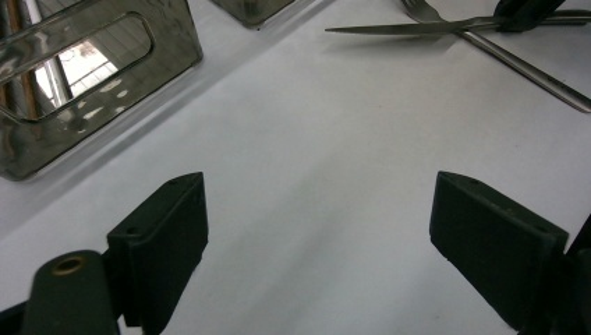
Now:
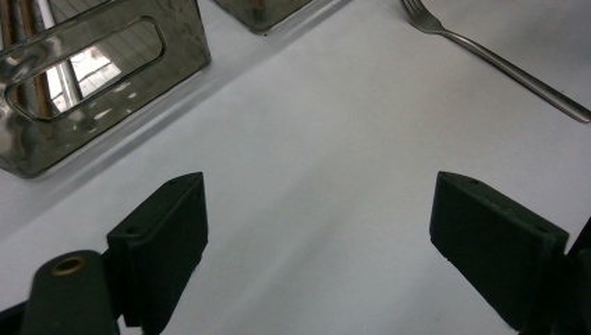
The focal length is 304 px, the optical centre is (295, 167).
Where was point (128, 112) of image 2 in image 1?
[119, 111]
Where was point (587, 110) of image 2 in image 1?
[588, 100]
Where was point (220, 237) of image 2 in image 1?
[215, 237]
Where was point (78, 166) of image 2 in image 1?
[69, 167]
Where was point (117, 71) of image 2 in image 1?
[108, 69]
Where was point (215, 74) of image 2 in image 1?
[207, 71]
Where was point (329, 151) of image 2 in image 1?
[325, 147]
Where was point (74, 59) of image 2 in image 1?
[63, 57]
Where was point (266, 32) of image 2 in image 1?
[259, 26]
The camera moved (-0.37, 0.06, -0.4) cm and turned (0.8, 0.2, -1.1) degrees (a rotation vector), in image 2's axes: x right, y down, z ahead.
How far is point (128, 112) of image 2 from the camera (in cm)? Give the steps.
Match in image 1: (119, 111)
Lens distortion: small
Corrected for the turn = (119, 111) rotated by (-0.8, -0.2, 1.1) degrees = (119, 112)
Parallax in x = 119 - 128 = -9 px, too small to triangulate
Estimated depth ≈ 20.9 cm
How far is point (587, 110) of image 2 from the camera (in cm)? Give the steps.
Match in image 1: (588, 100)
Lens distortion: small
Corrected for the turn = (588, 100) rotated by (-0.8, -0.2, 1.1) degrees = (586, 110)
Parallax in x = 586 - 587 = -1 px, too small to triangulate
Estimated depth ≈ 22.8 cm
